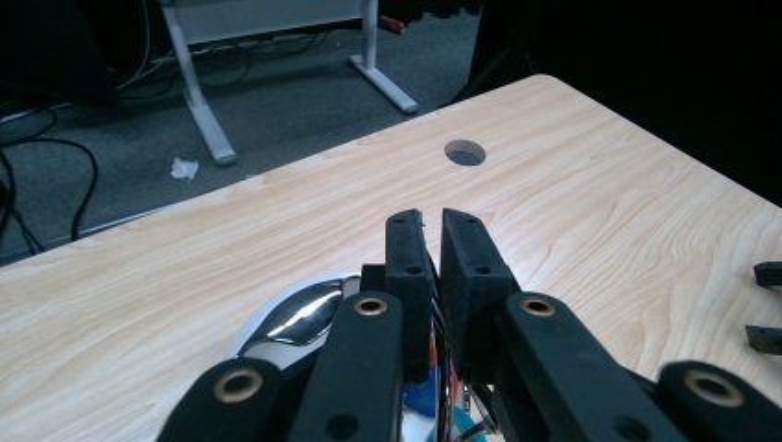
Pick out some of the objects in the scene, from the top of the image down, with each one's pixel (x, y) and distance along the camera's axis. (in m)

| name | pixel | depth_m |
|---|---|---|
| black cable | [316, 39] | 2.022 |
| black cable | [220, 54] | 1.852 |
| white crumpled paper | [187, 170] | 1.333 |
| black cable | [8, 192] | 1.198 |
| black cable | [76, 221] | 1.164 |
| black cable | [34, 245] | 1.098 |
| black plastic part | [410, 277] | 0.097 |
| black plastic part | [476, 282] | 0.095 |
| black plastic part | [580, 391] | 0.064 |
| black plastic part | [353, 393] | 0.065 |
| black plastic part | [707, 402] | 0.064 |
| black plastic part | [200, 415] | 0.063 |

